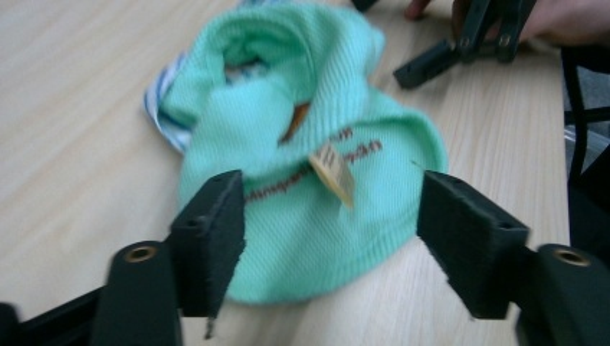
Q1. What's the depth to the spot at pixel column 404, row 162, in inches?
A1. 8.0 inches

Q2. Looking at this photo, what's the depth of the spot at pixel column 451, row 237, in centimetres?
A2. 8.4 centimetres

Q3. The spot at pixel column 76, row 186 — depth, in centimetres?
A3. 16.1 centimetres

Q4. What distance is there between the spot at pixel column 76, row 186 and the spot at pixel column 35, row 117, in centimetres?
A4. 5.5 centimetres

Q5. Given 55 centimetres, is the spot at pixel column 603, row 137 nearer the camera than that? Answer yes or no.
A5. No

